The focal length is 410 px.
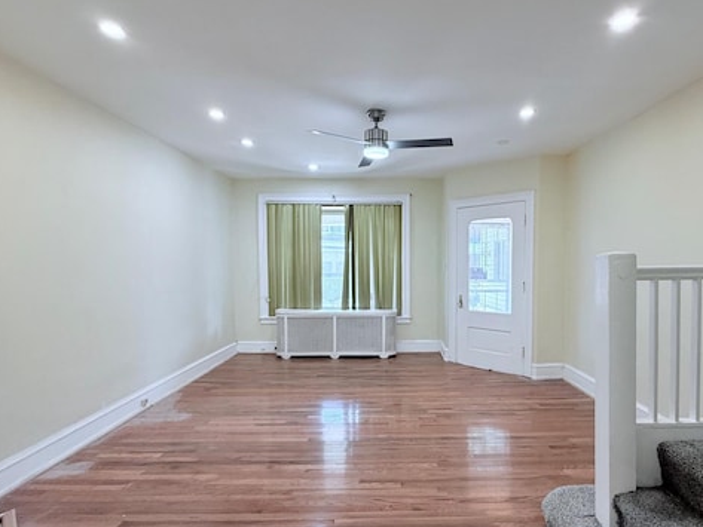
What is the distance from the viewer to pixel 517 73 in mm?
2550

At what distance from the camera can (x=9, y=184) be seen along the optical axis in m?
2.71

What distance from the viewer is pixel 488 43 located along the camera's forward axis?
224cm

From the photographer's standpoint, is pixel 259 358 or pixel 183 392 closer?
pixel 183 392

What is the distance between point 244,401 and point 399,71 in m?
3.23

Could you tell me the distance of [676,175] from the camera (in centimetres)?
275

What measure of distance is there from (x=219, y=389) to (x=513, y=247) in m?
3.67

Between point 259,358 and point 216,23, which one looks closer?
point 216,23

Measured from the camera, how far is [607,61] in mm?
2353

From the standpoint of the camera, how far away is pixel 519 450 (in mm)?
2734

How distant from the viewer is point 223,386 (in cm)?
458

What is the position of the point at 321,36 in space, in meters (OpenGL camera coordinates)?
(-0.14, 1.21, -2.25)

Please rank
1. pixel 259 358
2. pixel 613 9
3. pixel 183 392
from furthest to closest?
pixel 259 358 > pixel 183 392 > pixel 613 9

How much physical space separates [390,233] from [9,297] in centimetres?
422

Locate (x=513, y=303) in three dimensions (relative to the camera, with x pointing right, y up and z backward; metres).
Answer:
(1.94, -0.48, -4.65)

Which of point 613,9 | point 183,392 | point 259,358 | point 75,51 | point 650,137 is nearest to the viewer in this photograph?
point 613,9

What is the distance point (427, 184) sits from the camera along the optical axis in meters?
5.86

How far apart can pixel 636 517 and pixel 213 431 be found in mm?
2938

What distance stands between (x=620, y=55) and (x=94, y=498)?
3.98 m

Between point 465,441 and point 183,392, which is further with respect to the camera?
point 183,392

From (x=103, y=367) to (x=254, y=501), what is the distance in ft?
6.15

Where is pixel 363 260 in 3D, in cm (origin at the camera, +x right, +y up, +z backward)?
(21, 3, -598)

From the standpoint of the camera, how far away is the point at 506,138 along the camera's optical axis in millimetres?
3897
